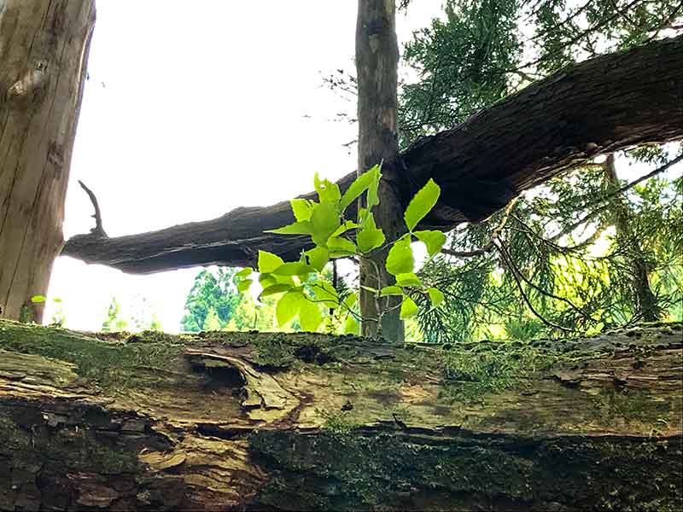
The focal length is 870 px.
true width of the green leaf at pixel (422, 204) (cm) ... 4
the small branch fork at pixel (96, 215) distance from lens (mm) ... 2809
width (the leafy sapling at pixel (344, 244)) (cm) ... 29
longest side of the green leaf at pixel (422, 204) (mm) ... 90
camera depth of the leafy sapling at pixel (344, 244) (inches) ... 61
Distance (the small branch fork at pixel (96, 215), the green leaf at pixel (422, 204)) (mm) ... 1566
